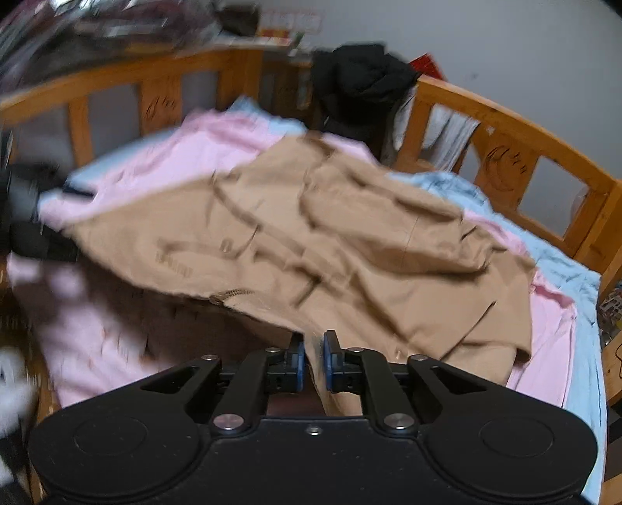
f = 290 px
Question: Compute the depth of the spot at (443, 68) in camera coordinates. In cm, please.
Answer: 154.8 cm

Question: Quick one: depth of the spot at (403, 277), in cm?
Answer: 34.2 cm

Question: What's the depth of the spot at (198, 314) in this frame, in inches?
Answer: 10.4 in

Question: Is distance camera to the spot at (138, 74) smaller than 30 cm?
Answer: No

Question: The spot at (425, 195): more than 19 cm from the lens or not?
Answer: Yes

